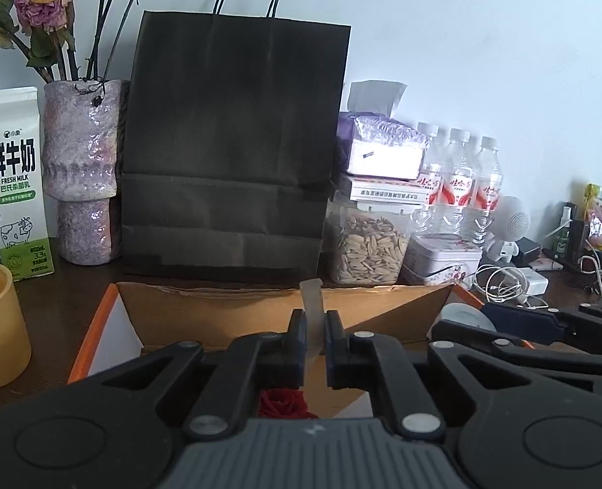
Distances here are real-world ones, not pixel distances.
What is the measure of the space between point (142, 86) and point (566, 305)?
685 millimetres

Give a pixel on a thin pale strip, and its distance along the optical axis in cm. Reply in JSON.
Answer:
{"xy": [311, 301], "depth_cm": 14.2}

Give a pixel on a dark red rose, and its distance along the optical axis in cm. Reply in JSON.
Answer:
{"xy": [282, 403], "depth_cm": 18.3}

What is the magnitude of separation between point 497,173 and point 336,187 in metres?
0.312

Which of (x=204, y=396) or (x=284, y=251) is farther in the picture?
(x=284, y=251)

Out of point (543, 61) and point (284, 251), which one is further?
point (543, 61)

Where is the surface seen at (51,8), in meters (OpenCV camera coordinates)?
(-0.252, -0.229, 0.240)

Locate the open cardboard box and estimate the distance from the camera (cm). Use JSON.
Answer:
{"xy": [230, 308], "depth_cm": 30.4}

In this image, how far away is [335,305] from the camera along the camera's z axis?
0.326 meters

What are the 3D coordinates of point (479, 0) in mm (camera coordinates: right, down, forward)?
(301, -413, 461)

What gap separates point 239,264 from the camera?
454 millimetres

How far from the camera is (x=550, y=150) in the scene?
1.931ft

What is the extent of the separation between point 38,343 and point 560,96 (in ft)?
2.976

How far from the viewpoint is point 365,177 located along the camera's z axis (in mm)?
419

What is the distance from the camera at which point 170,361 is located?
0.085m

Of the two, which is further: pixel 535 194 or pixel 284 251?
pixel 535 194

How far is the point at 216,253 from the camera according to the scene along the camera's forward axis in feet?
1.468

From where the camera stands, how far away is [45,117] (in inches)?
13.49

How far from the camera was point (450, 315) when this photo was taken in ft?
0.624

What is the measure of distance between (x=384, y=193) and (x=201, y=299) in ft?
0.762
